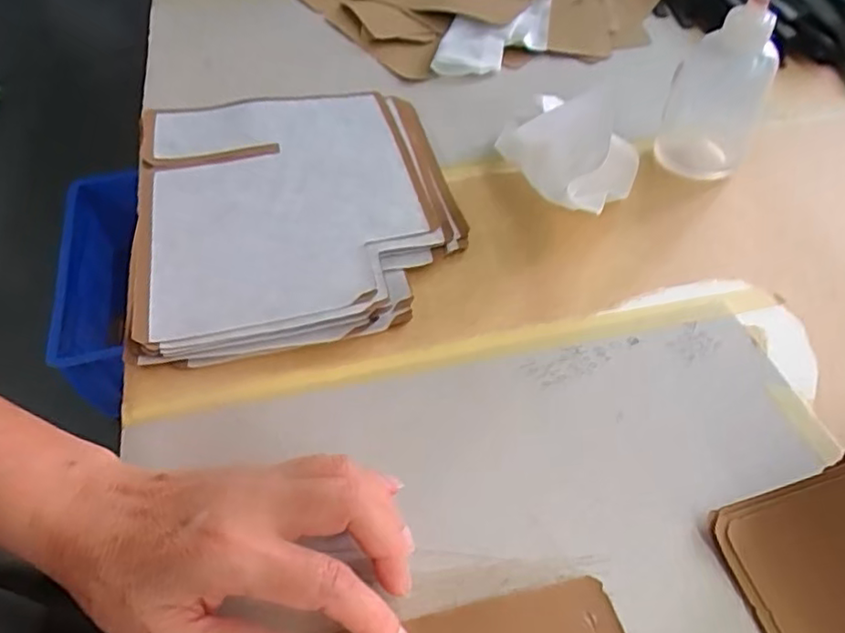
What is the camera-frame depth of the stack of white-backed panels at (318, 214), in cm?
43.9
